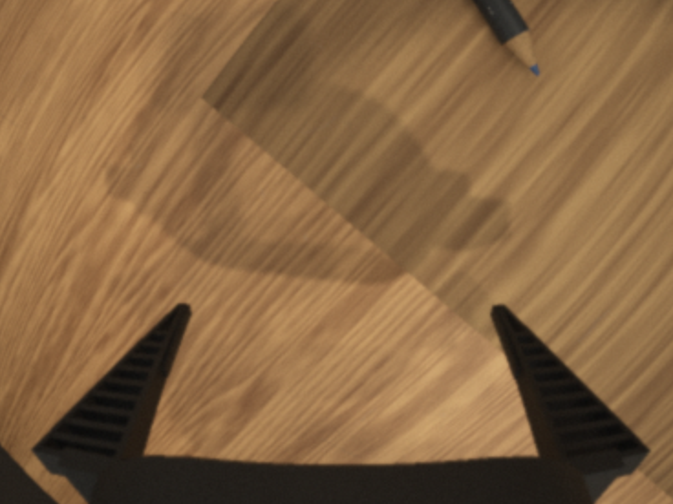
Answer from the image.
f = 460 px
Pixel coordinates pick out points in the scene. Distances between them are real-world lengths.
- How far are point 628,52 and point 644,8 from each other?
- I get 0.022 metres.
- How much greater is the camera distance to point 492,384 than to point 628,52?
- by 0.039 metres
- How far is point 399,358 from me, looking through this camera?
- I'd say 0.182 metres.
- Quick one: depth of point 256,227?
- 0.178 metres from the camera.
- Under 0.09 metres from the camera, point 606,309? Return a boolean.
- False
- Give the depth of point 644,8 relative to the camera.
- Looks like 0.134 metres.
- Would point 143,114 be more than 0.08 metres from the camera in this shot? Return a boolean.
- True
